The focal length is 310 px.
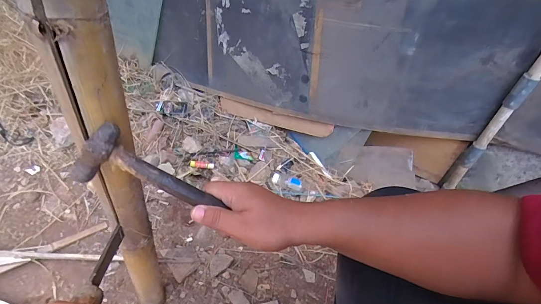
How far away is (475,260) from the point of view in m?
0.300

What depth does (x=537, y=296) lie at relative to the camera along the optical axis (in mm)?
286

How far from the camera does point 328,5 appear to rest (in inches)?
30.98

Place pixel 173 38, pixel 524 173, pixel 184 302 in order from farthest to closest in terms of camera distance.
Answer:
1. pixel 173 38
2. pixel 524 173
3. pixel 184 302

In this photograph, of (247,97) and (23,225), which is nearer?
(23,225)

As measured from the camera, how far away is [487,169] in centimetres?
92.4

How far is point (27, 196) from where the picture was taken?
0.859 m

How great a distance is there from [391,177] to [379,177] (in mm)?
35

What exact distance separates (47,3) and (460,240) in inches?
16.31

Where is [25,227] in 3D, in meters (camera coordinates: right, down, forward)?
(-0.637, 0.195, 0.799)

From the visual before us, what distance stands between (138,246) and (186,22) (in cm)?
88.8

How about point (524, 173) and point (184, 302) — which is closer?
point (184, 302)

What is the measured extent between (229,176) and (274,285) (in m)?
0.356

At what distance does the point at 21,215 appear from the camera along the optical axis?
82.2cm

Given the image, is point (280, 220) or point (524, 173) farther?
point (524, 173)

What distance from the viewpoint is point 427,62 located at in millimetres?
787

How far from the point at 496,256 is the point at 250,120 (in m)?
0.879

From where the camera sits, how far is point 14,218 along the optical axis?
0.814 meters

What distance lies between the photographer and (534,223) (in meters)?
0.277

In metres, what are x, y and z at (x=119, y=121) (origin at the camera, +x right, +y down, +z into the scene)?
(-0.158, -0.032, 0.321)

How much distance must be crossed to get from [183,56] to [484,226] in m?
1.140

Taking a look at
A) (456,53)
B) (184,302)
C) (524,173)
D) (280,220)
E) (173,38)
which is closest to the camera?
(280,220)

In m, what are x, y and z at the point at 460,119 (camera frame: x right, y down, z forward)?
(0.524, -0.090, 0.849)
